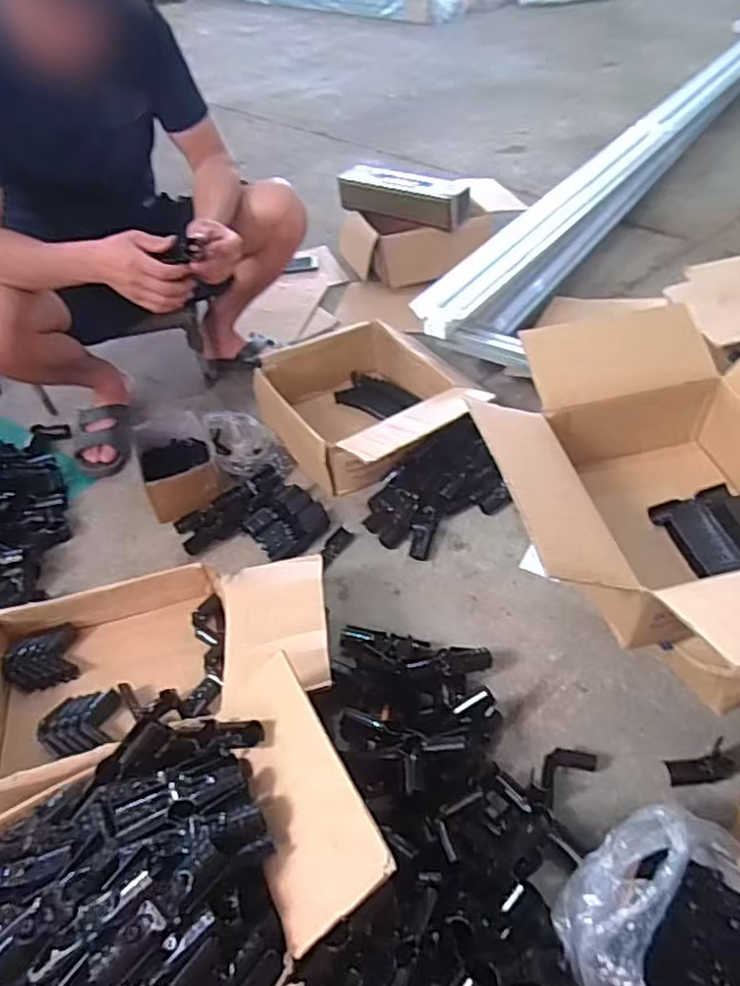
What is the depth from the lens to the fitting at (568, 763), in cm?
80.8
